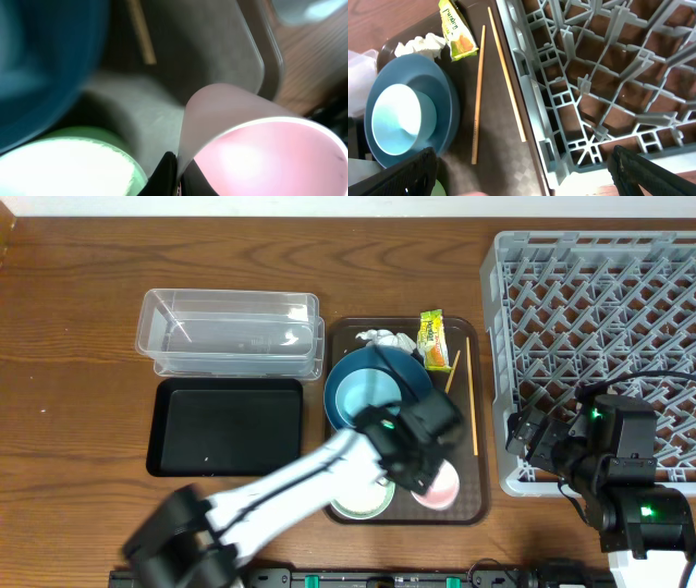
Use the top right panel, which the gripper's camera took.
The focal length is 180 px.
The pale-blue bowl at (399, 116) lies ahead of the gripper tips, along the gripper axis, by 21.7 cm.
Along where the gripper points, the separation between its tips and the chopsticks at (479, 98) is 19.8 cm.
The distance from the fingertips to the wrapper at (457, 33) is 28.0 cm.
